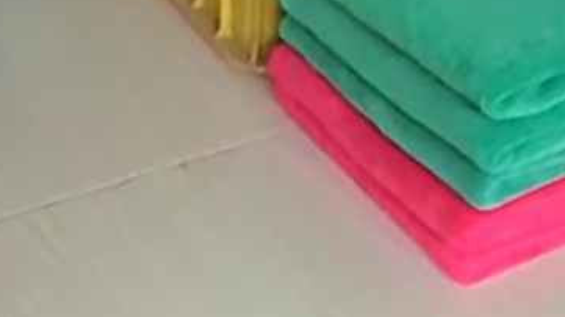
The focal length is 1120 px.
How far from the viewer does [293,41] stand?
1.936ft

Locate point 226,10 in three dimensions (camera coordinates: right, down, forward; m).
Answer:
(-0.033, -0.088, 0.668)

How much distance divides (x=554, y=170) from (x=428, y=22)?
93 mm

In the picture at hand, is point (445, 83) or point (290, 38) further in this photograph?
point (290, 38)

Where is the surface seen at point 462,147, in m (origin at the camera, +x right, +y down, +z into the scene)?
(0.077, -0.005, 0.477)

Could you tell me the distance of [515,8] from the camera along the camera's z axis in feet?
1.610

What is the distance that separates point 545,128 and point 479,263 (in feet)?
0.262

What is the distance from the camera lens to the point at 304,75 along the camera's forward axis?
0.582m

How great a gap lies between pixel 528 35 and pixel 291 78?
0.498 ft

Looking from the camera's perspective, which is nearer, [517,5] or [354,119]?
[517,5]

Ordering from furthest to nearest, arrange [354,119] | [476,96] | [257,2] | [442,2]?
[257,2] > [354,119] > [442,2] > [476,96]

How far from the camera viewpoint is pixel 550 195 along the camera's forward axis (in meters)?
0.519

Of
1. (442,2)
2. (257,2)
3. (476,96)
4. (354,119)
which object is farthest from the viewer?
(257,2)

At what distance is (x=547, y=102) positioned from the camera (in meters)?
0.462

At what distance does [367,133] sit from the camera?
21.60 inches

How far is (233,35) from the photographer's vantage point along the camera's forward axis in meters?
0.669

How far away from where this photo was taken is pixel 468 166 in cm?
48.4

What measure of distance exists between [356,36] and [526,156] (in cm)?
9.7

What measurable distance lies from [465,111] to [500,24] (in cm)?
4.5

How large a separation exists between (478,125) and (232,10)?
0.241 metres

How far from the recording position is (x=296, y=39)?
58.7 centimetres

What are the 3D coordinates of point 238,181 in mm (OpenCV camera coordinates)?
(-23, 13, 610)
